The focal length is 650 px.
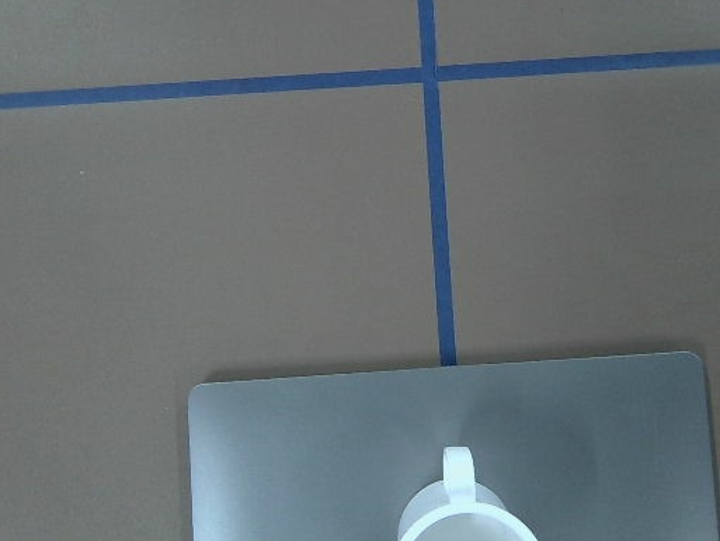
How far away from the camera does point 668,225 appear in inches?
15.65

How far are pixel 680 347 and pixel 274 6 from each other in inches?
13.06

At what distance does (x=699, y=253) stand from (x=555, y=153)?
0.108 metres

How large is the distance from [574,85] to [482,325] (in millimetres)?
162

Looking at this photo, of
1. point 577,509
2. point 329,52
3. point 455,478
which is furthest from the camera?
point 329,52

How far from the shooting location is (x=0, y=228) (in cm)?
41.7

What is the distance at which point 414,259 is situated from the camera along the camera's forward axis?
15.94 inches

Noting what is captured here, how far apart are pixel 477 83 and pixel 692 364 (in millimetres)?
216

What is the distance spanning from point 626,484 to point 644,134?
8.41 inches

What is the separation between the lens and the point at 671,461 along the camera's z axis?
0.384m

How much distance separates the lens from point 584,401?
389mm

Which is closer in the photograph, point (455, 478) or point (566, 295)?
point (455, 478)

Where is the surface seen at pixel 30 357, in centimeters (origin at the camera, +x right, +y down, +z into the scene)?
(-20.4, 5.4, 41.2)

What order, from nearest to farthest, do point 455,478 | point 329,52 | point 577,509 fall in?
point 455,478 < point 577,509 < point 329,52

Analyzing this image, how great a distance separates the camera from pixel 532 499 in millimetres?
387

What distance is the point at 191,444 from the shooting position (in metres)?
0.398

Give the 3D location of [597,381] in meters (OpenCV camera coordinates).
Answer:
(0.143, 0.067, 0.389)

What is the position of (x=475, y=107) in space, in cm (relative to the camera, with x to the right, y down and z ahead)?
(7.3, -10.3, 40.6)

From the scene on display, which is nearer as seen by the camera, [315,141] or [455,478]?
[455,478]

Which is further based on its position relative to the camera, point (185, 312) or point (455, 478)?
point (185, 312)

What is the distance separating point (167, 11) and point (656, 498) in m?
0.424

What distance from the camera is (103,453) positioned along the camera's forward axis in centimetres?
40.8

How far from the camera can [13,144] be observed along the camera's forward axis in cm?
41.8
